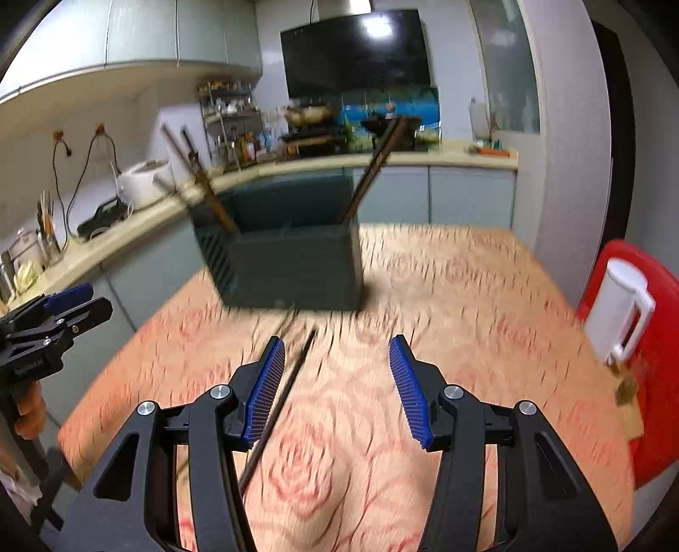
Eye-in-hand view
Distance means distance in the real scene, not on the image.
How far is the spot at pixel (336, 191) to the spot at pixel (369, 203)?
approx. 87 cm
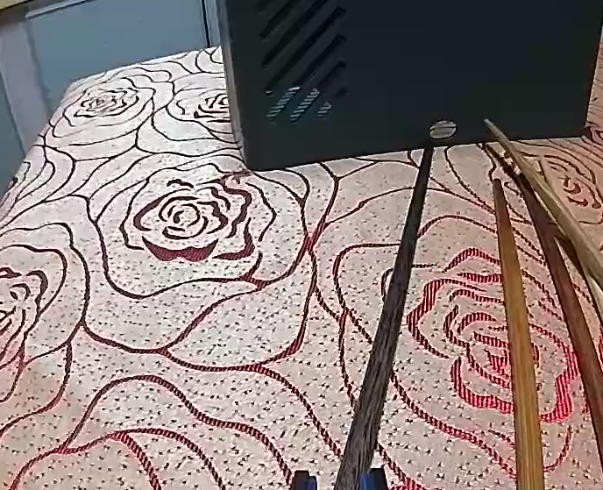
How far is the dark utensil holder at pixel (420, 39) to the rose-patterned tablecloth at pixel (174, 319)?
approx. 17 cm
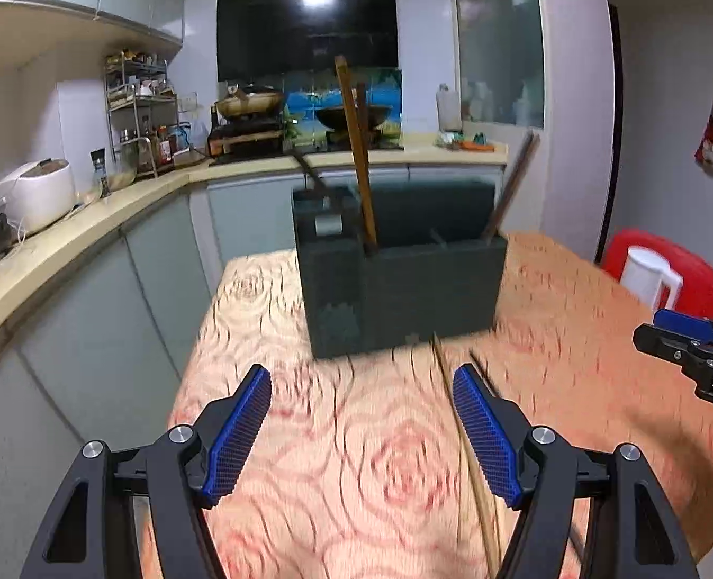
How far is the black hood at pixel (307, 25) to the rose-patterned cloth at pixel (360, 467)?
approx. 161 cm
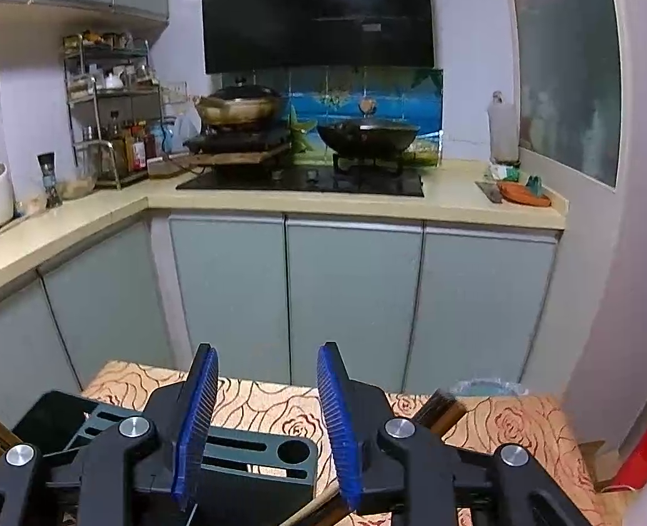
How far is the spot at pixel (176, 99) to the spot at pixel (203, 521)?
approx. 163 cm
